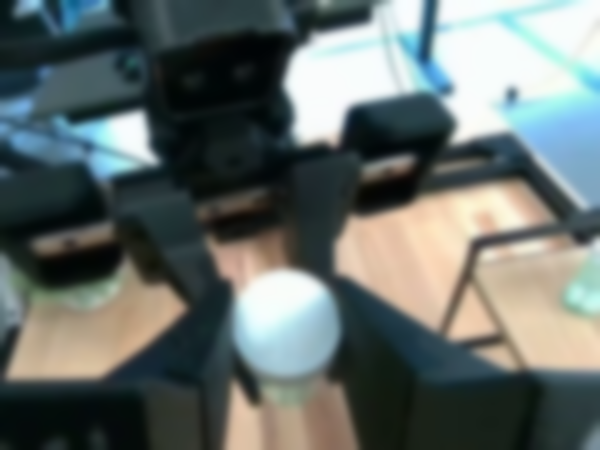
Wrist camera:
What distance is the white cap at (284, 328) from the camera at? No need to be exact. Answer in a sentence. It's about 9 centimetres away.
